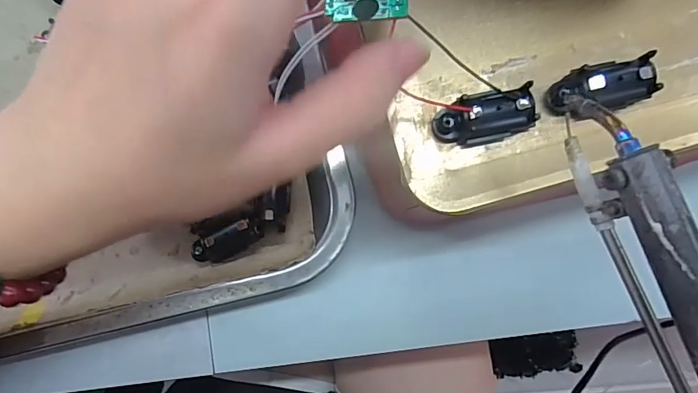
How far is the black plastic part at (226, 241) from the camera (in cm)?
22.8
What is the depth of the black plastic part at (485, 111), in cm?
16.9
